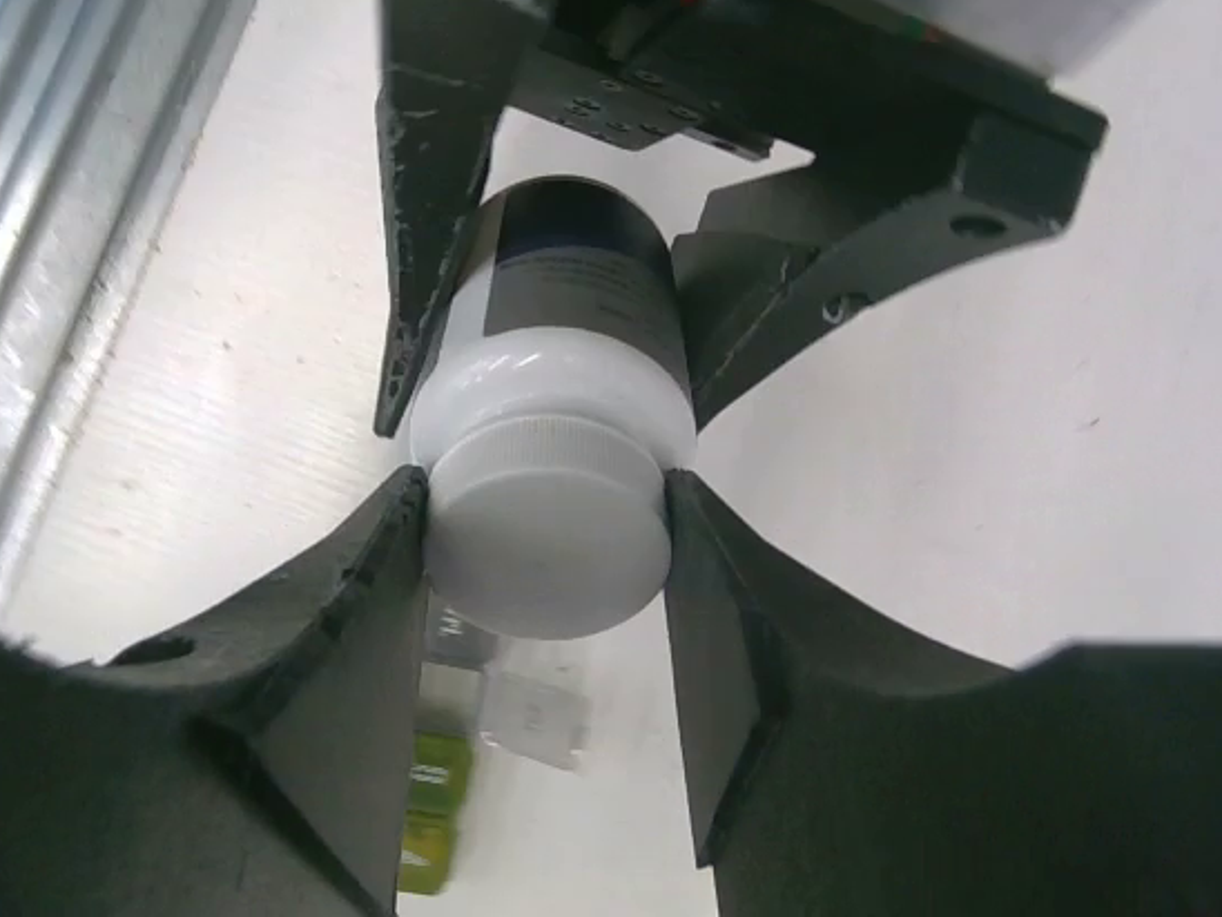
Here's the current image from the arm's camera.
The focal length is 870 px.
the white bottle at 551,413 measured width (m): 0.05
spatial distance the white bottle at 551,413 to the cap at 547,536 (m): 0.02
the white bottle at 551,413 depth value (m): 0.14
